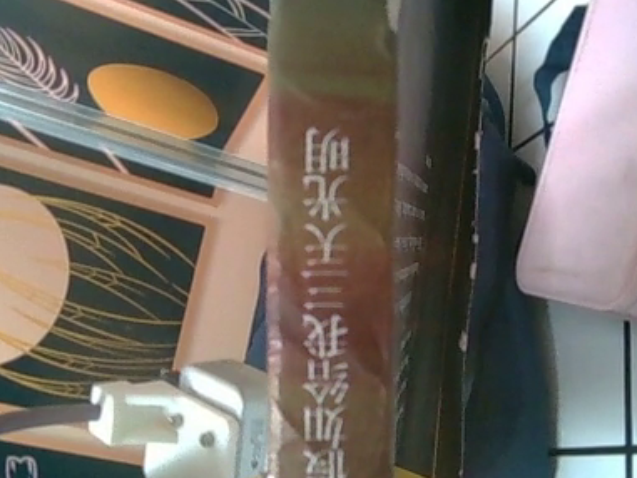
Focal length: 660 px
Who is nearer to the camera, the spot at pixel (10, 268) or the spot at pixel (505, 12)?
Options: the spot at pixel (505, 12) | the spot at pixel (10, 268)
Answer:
the spot at pixel (505, 12)
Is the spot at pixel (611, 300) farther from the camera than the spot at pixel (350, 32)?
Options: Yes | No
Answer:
Yes
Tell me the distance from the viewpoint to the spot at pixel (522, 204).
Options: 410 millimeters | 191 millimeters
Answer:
410 millimeters
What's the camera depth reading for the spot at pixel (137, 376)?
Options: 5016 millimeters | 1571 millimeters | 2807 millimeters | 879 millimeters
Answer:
879 millimeters
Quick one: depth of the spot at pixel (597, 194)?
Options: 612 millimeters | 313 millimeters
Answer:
313 millimeters
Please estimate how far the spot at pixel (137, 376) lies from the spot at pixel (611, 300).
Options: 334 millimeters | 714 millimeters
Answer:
714 millimeters
